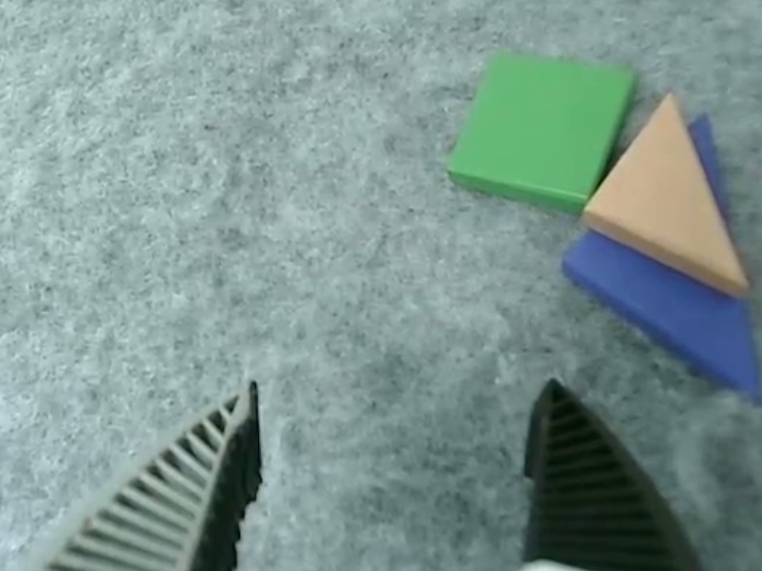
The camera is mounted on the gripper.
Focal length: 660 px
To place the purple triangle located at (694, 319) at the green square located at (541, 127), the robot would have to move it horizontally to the left in the image.
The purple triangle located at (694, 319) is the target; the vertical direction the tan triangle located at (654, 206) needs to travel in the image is down.
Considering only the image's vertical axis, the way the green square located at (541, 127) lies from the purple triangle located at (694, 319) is up.
